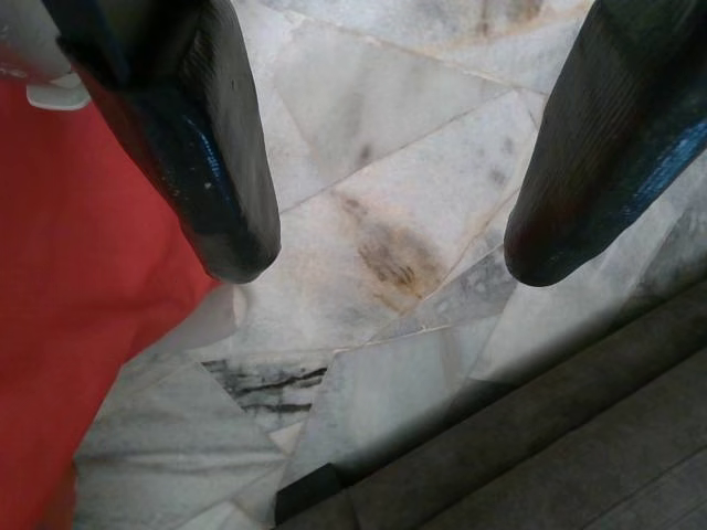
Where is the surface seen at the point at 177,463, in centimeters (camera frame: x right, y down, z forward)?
(-31.8, 33.9, 76.4)

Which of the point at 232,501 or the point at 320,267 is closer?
the point at 320,267

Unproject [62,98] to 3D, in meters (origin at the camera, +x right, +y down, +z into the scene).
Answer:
(-0.178, -0.105, 0.259)

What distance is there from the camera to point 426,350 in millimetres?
807

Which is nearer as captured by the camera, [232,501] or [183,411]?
[183,411]

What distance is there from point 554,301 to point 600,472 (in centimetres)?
33.4

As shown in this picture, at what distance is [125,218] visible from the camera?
43.7cm

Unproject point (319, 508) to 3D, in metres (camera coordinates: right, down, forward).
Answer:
(-0.066, 0.419, 0.765)

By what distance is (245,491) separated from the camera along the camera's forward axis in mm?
832

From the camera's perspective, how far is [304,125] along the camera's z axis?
0.578m

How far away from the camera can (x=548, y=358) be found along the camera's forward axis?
90.7 centimetres

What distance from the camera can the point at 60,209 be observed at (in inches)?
14.59

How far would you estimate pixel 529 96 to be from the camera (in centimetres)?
65.1

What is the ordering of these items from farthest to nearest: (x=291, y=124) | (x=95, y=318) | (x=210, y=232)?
(x=291, y=124), (x=95, y=318), (x=210, y=232)

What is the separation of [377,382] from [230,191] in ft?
2.548

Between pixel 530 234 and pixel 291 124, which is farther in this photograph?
pixel 291 124

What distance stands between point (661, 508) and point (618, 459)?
0.070m

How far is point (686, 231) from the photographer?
86.8 centimetres

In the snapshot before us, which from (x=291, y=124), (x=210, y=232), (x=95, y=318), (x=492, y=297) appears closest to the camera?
(x=210, y=232)

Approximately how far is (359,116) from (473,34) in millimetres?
192

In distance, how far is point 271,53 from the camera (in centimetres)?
53.1

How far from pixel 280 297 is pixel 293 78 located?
0.314 metres

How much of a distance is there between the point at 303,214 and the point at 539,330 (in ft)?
1.774
